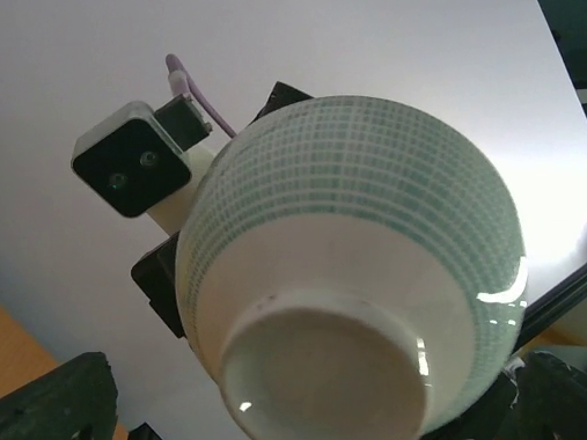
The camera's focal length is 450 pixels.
Which sits further from the lens, the surface at (94, 203) or the surface at (254, 264)?
A. the surface at (254, 264)
B. the surface at (94, 203)
B
Length of the straight line joining the surface at (562, 189) and the surface at (484, 298)?
A. 151.7 cm
B. 27.8 cm
C. 86.1 cm
D. 48.9 cm
C
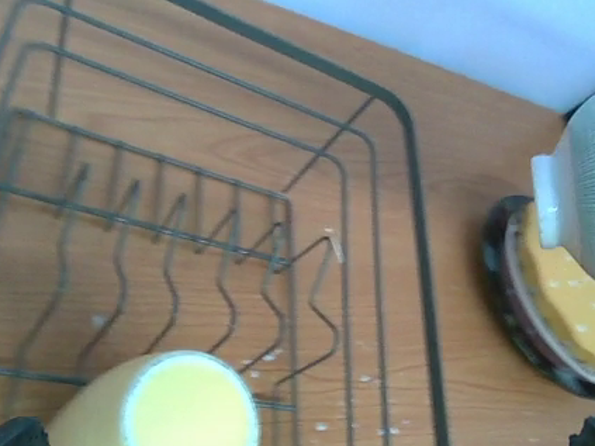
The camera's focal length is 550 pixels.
Which sits further from the lens, the surface at (359, 155) or the surface at (184, 304)?
A. the surface at (184, 304)
B. the surface at (359, 155)
B
Length of the straight line joining the surface at (118, 75) and the surface at (203, 97)?
A. 11.2 cm
B. 22.1 cm
C. 15.7 cm
A
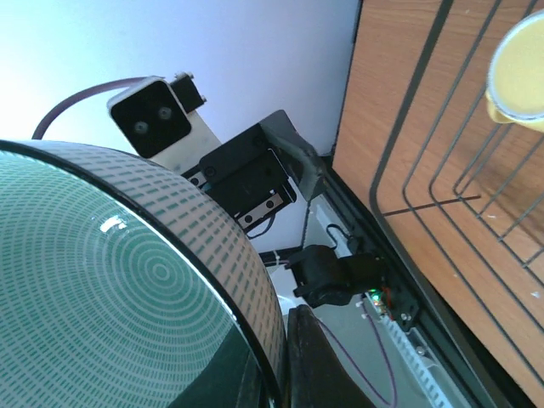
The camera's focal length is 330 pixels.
Which sits further from the lens, the surface at (465, 196) or the surface at (426, 180)?
A. the surface at (426, 180)
B. the surface at (465, 196)
A
Length of the straight line joining the surface at (33, 17) and the surface at (27, 391)?
A. 256.3 cm
B. 119.6 cm
C. 55.8 cm
D. 549.4 cm
C
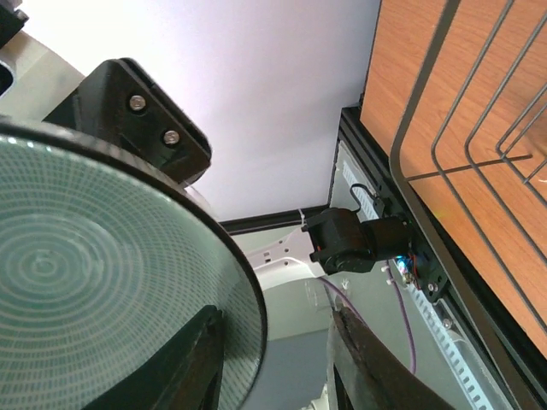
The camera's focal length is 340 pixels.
Which sits further from the lens, the surface at (498, 362) or the surface at (268, 139)?
A. the surface at (498, 362)
B. the surface at (268, 139)
B
Length of the straight line joining the surface at (268, 139) and the surface at (336, 35)?
A. 8.9 cm
B. 14.5 cm
C. 23.7 cm
C
